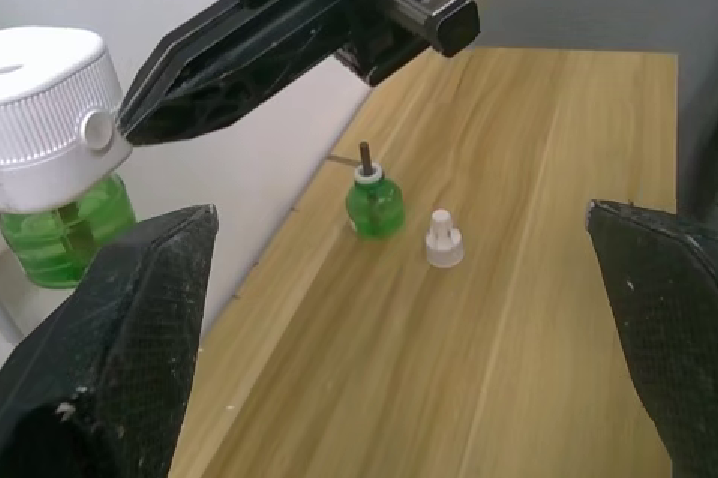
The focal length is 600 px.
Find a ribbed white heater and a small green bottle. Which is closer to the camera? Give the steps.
Ribbed white heater: at (14, 108), depth ~ 17.2 cm
Small green bottle: at (373, 204), depth ~ 46.1 cm
Comparison: 17.2 < 46.1
Closer to the camera: ribbed white heater
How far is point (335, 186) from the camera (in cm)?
53.5
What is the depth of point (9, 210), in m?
0.187
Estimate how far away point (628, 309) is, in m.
0.090
